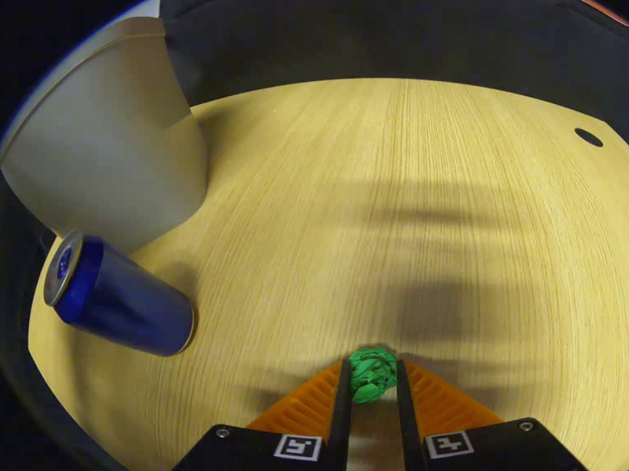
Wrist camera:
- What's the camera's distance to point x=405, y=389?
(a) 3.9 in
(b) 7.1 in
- a
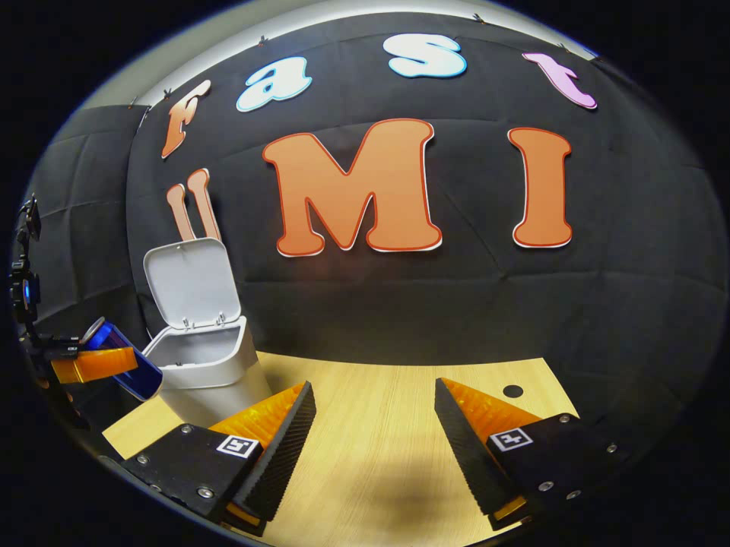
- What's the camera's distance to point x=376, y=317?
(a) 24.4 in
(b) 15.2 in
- a
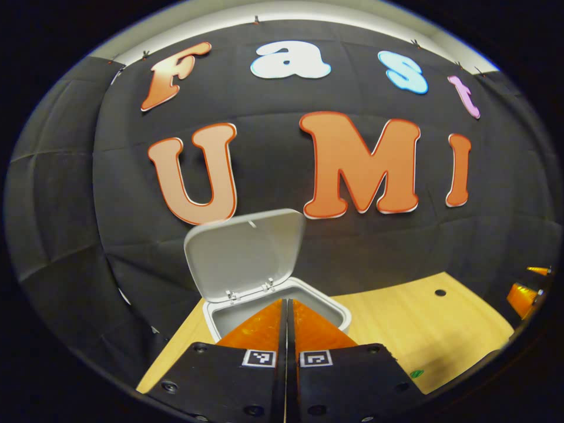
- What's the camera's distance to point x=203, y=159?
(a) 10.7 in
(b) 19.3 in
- b
